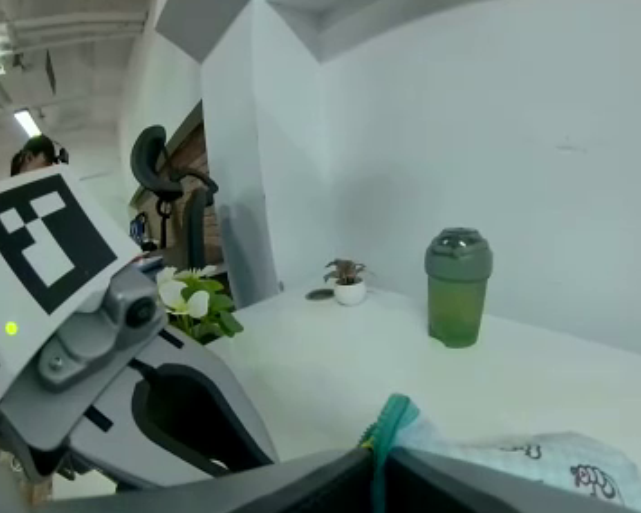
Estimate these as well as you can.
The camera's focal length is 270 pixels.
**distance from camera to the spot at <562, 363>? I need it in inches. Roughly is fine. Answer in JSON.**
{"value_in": 9}

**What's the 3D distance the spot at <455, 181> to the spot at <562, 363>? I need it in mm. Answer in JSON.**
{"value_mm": 378}

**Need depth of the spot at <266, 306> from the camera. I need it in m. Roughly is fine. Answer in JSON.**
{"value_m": 0.57}

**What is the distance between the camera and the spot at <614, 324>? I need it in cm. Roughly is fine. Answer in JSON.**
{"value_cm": 28}

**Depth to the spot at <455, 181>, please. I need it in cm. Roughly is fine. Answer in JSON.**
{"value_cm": 49}

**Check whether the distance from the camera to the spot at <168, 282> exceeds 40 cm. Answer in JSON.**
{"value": false}

